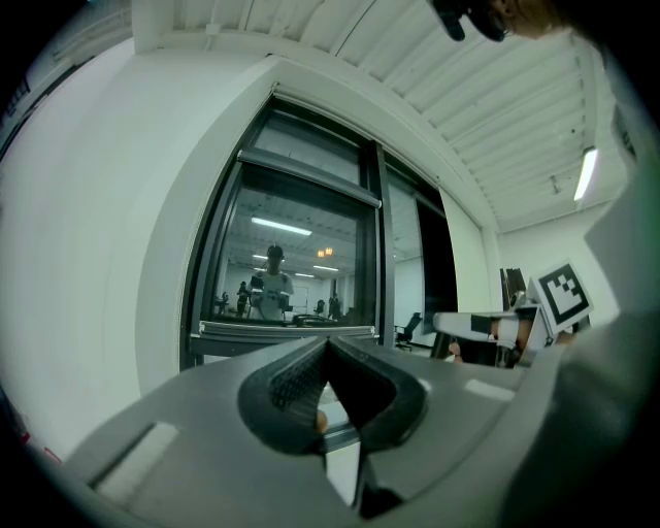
I want the one farther from the camera, the spot at (433, 180) or the spot at (251, 253). -> spot at (433, 180)
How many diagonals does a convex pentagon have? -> A convex pentagon has five diagonals.
From the camera, how far is the spot at (271, 169) in centimetres? Just the number. -> 59.7
Compute the depth of the pale horizontal rail at (284, 331) in camera coordinates. Report lengths in centimetres. Just the number. -> 53.9
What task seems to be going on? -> Unclear; perhaps something at the window
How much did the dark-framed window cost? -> I can't tell what the window cost from a photo.
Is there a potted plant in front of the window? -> No, there is no potted plant in front of the window.
Q: distance between the spot at (251, 253) and the pale horizontal rail at (284, 331) in centimetres? Just the number. -> 34.7
